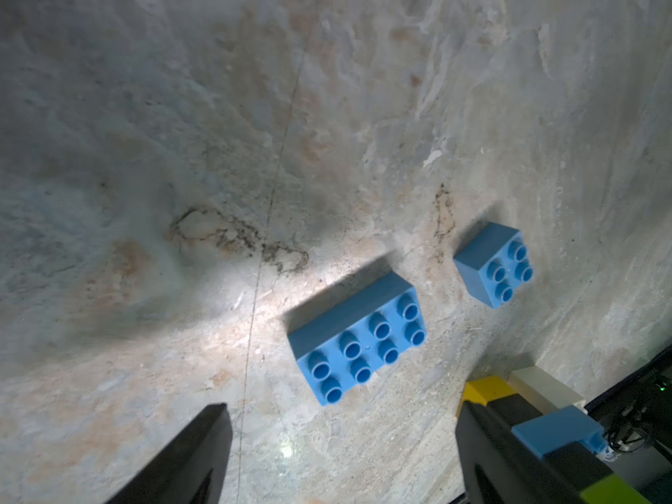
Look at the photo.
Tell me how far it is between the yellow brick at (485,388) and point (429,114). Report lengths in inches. About 7.0 inches.
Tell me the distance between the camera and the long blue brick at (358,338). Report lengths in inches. About 5.1 inches.
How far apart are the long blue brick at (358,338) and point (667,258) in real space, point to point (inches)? About 13.2 inches.
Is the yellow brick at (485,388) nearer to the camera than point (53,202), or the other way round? Point (53,202).
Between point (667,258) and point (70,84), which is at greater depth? Point (667,258).
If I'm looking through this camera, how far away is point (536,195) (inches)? About 6.8 inches.
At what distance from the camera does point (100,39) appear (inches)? About 3.4 inches.
